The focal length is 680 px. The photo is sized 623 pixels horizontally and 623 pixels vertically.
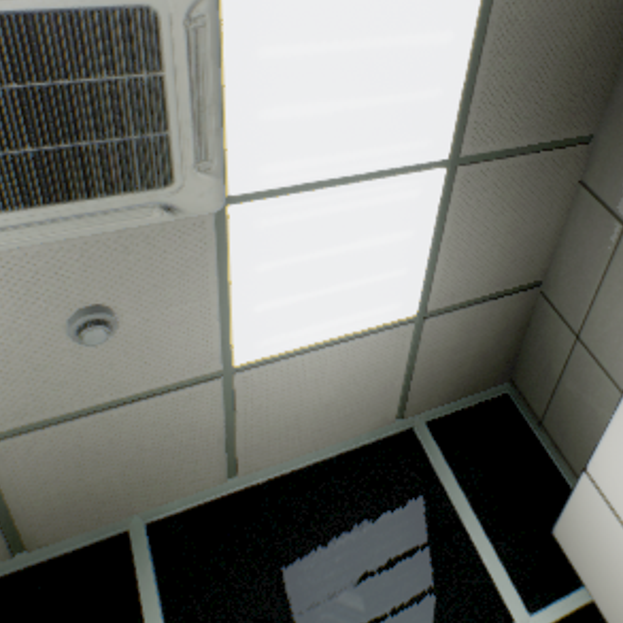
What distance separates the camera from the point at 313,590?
3699 mm

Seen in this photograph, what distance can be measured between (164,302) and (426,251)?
47.0 inches

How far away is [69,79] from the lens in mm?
2011

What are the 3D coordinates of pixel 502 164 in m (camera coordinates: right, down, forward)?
(0.88, -0.67, 2.98)

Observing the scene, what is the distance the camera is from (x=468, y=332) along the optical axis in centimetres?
389

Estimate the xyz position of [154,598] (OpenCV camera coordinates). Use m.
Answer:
(-0.69, 1.29, 3.66)

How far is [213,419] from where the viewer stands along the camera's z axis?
3.59 meters

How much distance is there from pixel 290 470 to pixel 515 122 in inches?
92.1

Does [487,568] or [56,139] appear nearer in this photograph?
[56,139]

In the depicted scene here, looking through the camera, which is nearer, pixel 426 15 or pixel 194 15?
pixel 194 15

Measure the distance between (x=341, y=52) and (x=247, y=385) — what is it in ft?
5.80

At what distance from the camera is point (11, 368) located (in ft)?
9.44

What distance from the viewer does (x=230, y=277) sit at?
293 centimetres

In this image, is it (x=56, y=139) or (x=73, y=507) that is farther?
(x=73, y=507)

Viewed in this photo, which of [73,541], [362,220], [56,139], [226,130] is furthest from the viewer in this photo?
[73,541]

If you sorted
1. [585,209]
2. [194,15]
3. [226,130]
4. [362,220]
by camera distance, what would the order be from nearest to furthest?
[194,15]
[226,130]
[362,220]
[585,209]

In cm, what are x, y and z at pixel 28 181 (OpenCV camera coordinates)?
(-84, -42, 222)

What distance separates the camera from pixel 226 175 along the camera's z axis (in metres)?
2.54

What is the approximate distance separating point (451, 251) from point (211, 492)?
6.03ft

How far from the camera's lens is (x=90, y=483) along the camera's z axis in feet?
11.8

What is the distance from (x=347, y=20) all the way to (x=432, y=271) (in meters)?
1.50

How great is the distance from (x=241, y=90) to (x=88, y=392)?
150cm

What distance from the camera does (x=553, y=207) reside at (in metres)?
3.34
